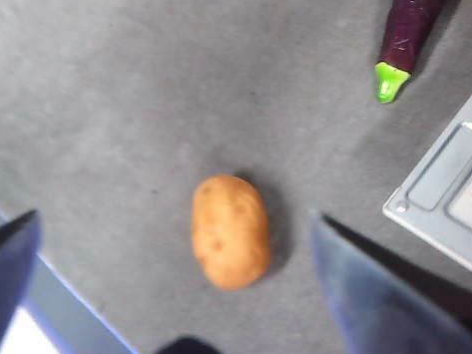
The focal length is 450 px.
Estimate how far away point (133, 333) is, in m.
0.40
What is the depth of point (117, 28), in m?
0.54
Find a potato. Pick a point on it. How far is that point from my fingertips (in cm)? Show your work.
Where the fingertips would meet: at (182, 220), depth ≈ 13.4 cm
Potato: at (231, 231), depth ≈ 34.2 cm
Forward = object depth − fingertip depth = 34.2 − 13.4 = 20.8 cm
Right of the fingertips ≈ 3.8 cm
Down from the fingertips ≈ 4.8 cm
Straight-line distance = √(forward² + right² + down²) = √(20.8² + 3.8² + 4.8²) = 21.7 cm
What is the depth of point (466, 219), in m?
0.28
